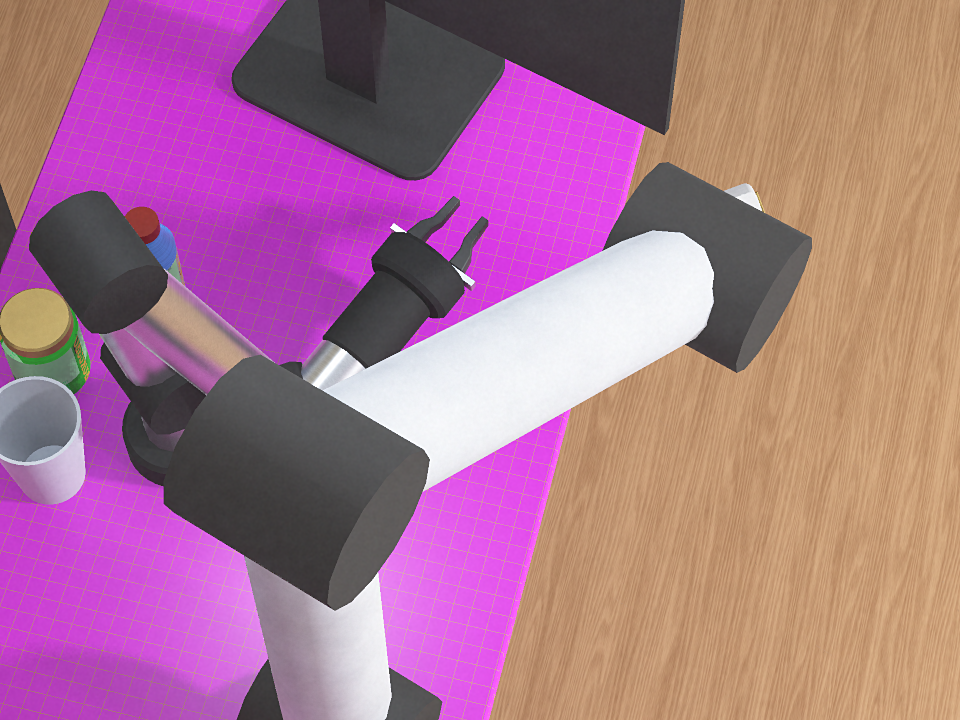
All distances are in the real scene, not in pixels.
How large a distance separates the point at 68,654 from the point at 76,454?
165 millimetres

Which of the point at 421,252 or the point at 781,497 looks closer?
the point at 421,252

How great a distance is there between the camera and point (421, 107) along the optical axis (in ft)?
7.053

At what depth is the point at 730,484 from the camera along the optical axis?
292.5cm

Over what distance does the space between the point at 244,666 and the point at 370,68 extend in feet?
1.847

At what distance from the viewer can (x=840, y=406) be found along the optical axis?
9.763 ft

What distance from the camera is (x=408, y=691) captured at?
1.751 m

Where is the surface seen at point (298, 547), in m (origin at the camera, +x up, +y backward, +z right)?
(-0.109, -1.340, -0.105)

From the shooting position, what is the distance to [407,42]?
218.4 cm

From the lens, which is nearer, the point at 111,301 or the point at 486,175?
the point at 111,301

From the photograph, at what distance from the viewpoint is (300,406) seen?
4.472 ft

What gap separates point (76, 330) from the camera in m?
1.964

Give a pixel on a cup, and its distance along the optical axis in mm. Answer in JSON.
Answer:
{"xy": [39, 435], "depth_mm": 1979}

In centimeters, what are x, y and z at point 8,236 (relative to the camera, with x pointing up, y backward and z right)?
(16.1, -301.1, -61.4)

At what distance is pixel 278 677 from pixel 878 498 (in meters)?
1.446

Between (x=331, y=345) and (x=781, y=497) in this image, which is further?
(x=781, y=497)

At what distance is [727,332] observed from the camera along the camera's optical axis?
161.5 centimetres

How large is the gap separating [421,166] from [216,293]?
0.731 feet
